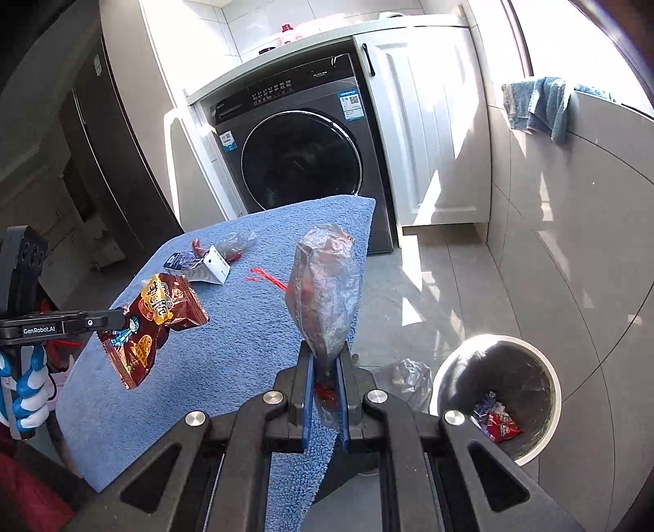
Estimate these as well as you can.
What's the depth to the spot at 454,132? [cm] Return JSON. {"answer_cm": 66.7}
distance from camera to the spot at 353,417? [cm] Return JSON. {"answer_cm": 6.9}
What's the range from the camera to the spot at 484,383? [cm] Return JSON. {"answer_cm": 41.8}
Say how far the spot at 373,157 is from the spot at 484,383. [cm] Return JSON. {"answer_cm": 77.0}
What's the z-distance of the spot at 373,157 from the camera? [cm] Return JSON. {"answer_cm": 79.2}
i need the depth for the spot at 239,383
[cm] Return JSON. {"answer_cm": 22.6}
